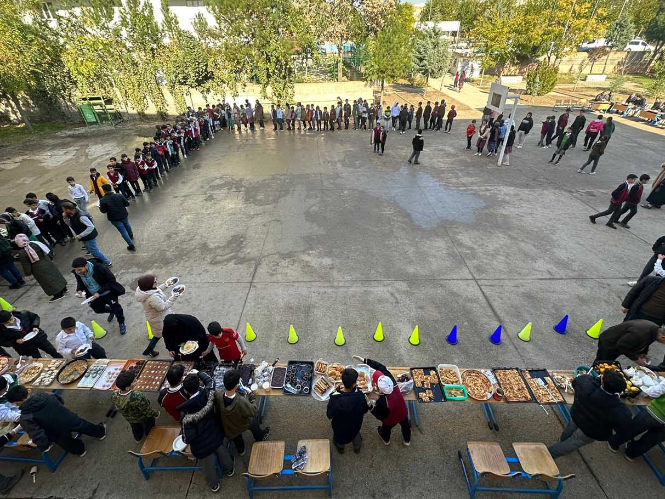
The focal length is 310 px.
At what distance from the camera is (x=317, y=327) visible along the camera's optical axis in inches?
251

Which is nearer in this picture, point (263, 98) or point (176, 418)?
point (176, 418)

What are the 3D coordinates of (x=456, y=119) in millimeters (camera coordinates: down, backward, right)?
(-9551, -22992, 9125)

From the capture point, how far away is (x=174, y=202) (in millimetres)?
11805

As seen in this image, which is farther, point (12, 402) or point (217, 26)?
point (217, 26)

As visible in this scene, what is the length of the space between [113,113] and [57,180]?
12995mm

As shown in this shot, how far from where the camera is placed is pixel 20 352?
16.5ft

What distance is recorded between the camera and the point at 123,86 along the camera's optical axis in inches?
847

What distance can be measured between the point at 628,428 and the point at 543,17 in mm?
44243

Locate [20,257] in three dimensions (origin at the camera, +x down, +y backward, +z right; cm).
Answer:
(17, -652, -655)

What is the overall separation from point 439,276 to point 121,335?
714cm

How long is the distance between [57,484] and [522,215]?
40.7ft

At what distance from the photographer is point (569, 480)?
4.03m

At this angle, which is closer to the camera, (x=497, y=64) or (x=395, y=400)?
(x=395, y=400)

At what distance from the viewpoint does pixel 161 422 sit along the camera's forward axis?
4.77m

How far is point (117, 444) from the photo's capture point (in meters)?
4.48

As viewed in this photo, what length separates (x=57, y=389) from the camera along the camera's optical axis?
4.69 meters

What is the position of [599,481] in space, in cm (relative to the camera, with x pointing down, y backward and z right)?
(296, -402, 341)

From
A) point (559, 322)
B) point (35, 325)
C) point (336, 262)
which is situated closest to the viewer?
point (35, 325)

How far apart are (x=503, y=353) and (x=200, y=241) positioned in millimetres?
8275

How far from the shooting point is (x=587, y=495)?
390 cm

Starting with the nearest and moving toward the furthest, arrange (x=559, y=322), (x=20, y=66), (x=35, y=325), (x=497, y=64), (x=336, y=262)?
(x=35, y=325)
(x=559, y=322)
(x=336, y=262)
(x=20, y=66)
(x=497, y=64)

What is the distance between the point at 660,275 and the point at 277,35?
74.6 feet
